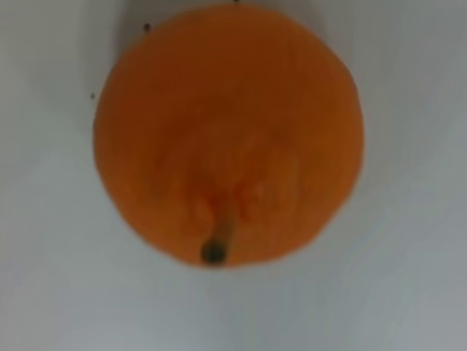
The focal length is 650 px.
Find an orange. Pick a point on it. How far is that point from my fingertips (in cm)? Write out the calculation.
Where the fingertips would meet: at (230, 302), depth ~ 12.0 cm
Orange: at (229, 134), depth ~ 16.5 cm
Ahead = object depth - fingertip depth = 16.5 - 12.0 = 4.5 cm
Right of the fingertips ~ 0.2 cm
Down from the fingertips ~ -3.1 cm
Straight-line distance = sqrt(ahead**2 + right**2 + down**2) = sqrt(4.5**2 + 0.2**2 + (-3.1)**2) = 5.5 cm
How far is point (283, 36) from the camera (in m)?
0.18
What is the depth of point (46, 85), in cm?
24.2
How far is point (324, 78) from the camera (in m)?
0.18
